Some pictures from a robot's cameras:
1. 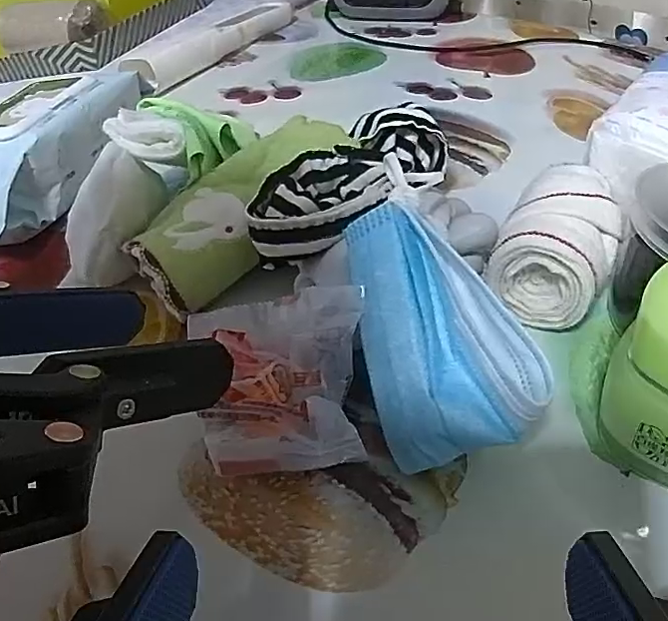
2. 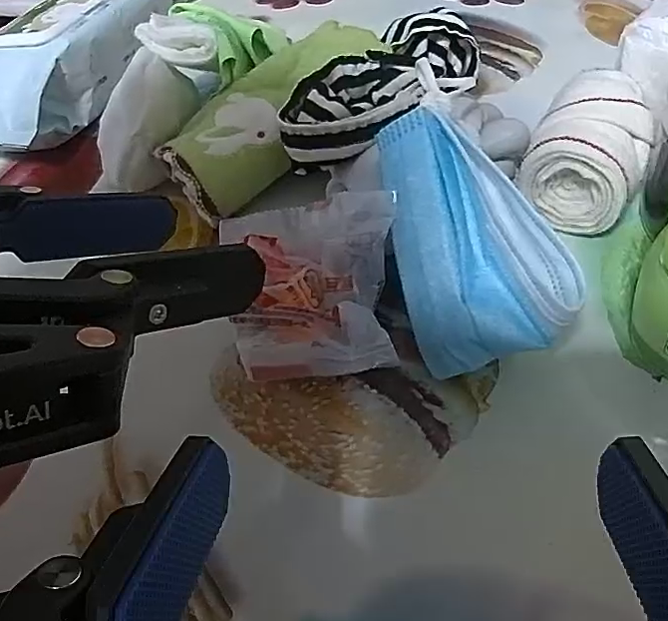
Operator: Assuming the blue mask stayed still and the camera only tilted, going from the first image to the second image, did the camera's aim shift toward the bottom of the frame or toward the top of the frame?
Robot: toward the bottom of the frame
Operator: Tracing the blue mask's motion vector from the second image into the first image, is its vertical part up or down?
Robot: down
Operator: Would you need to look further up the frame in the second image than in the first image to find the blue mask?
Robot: yes
